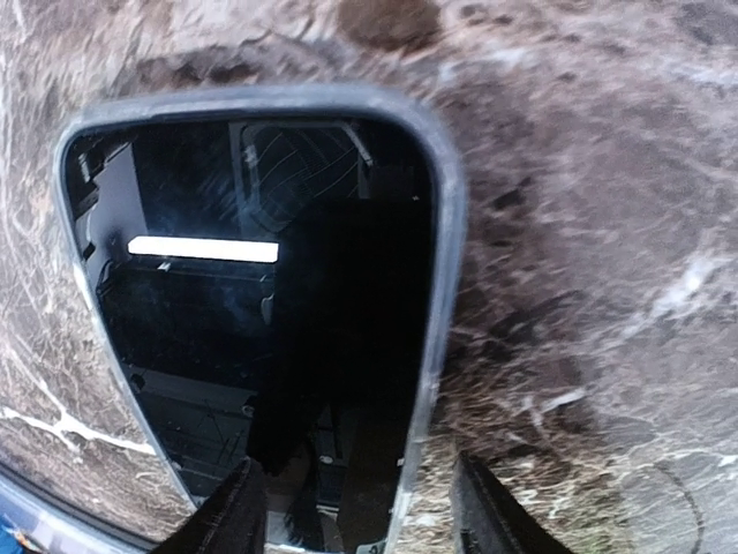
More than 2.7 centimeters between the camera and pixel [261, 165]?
Yes
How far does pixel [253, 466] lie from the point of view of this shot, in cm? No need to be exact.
9 centimeters
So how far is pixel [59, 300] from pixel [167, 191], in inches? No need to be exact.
2 inches
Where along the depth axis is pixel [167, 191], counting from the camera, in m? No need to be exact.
0.07 meters
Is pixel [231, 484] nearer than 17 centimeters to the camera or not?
Yes
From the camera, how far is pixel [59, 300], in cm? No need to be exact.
9 centimeters
